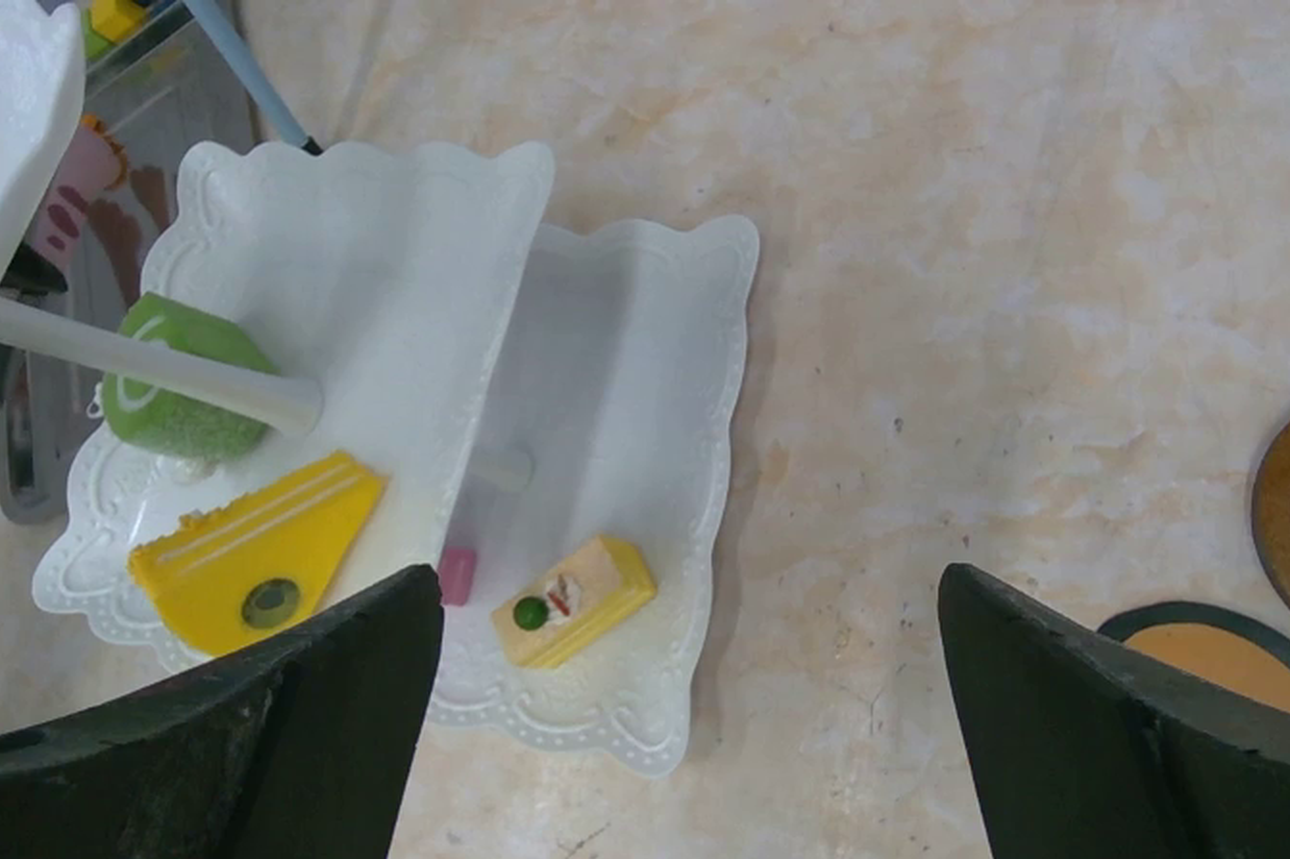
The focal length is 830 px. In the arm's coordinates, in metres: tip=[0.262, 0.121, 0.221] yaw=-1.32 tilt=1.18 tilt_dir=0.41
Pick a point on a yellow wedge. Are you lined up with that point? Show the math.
Yellow wedge: at (262, 548)
Where the gripper would land, going straight down: (888, 652)
Offset right in the image ≈ -0.166 m
Offset up in the image ≈ 0.025 m
Image right, in the arm's axes = (cos(yaw), sin(yaw)) = (cos(-1.32), sin(-1.32)) = (0.248, -0.969)
Image up, in the arm's axes = (-sin(yaw), cos(yaw)) = (0.969, 0.248)
Move = offset right × image right + offset up × image up = -0.166 × (0.248, -0.969) + 0.025 × (0.969, 0.248) = (-0.017, 0.167) m
Goal = tip + move = (0.262, 0.121) + (-0.017, 0.167) = (0.245, 0.288) m
Distance to move = √((-0.017)² + 0.167²) = 0.168 m
Lined up (within 0.02 m)? 0.168 ≥ 0.02, so no
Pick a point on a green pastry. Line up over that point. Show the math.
Green pastry: at (185, 385)
Where the gripper would land, going straight down: (888, 652)
Offset right in the image ≈ -0.187 m
Offset up in the image ≈ 0.076 m
Image right, in the arm's axes = (cos(yaw), sin(yaw)) = (cos(-1.32), sin(-1.32)) = (0.248, -0.969)
Image up, in the arm's axes = (-sin(yaw), cos(yaw)) = (0.969, 0.248)
Move = offset right × image right + offset up × image up = -0.187 × (0.248, -0.969) + 0.076 × (0.969, 0.248) = (0.027, 0.200) m
Goal = tip + move = (0.262, 0.121) + (0.027, 0.200) = (0.289, 0.321) m
Distance to move = √(0.027² + 0.200²) = 0.202 m
Lined up before moving (within 0.02 m)? 0.202 ≥ 0.02, so no
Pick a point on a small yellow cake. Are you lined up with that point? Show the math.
Small yellow cake: at (573, 600)
Where the gripper would land, going straight down: (888, 652)
Offset right in the image ≈ -0.123 m
Offset up in the image ≈ 0.021 m
Image right, in the arm's axes = (cos(yaw), sin(yaw)) = (cos(-1.32), sin(-1.32)) = (0.248, -0.969)
Image up, in the arm's axes = (-sin(yaw), cos(yaw)) = (0.969, 0.248)
Move = offset right × image right + offset up × image up = -0.123 × (0.248, -0.969) + 0.021 × (0.969, 0.248) = (-0.010, 0.124) m
Goal = tip + move = (0.262, 0.121) + (-0.010, 0.124) = (0.252, 0.245) m
Distance to move = √((-0.010)² + 0.124²) = 0.124 m
Lined up (within 0.02 m)? 0.124 ≥ 0.02, so no
